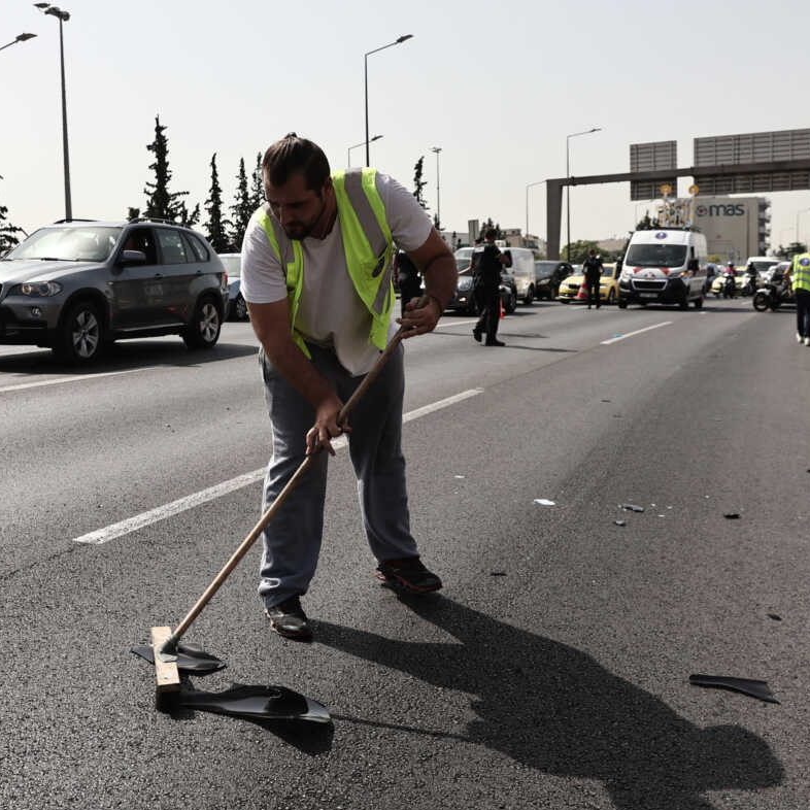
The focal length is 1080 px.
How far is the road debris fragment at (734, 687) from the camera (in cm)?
327.3
